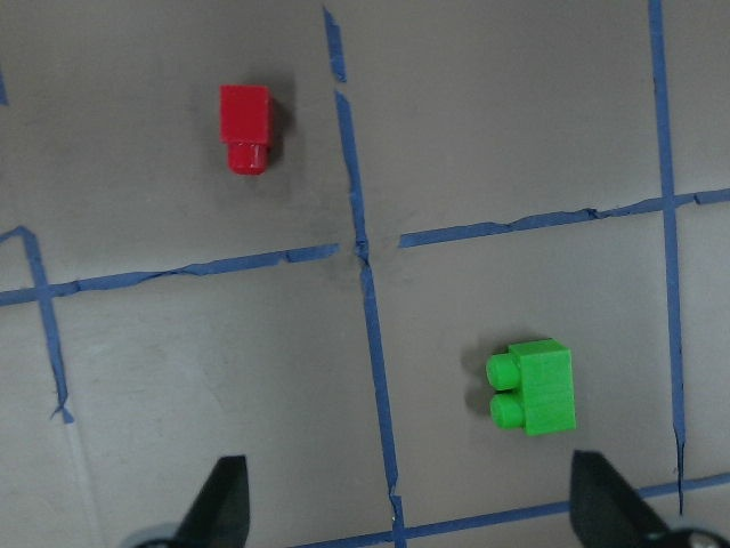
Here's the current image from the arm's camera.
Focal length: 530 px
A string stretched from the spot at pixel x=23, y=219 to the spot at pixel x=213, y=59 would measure 18 centimeters.
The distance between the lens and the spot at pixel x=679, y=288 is 42 centimeters.
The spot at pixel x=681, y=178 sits 41 centimeters from the camera.
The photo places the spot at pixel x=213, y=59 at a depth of 38 centimeters.
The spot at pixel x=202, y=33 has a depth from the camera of 37 centimeters.
